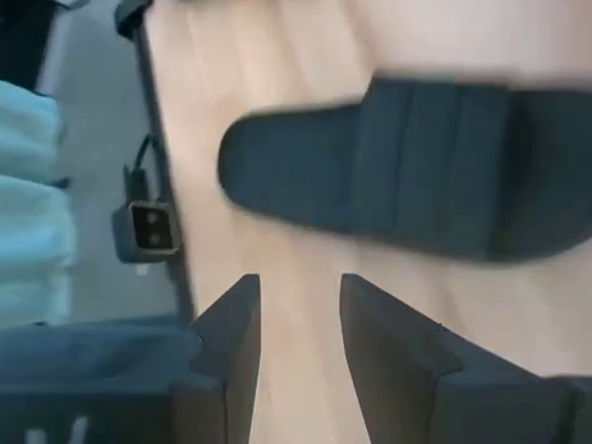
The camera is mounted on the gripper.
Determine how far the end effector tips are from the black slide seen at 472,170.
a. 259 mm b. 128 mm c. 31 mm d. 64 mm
b. 128 mm

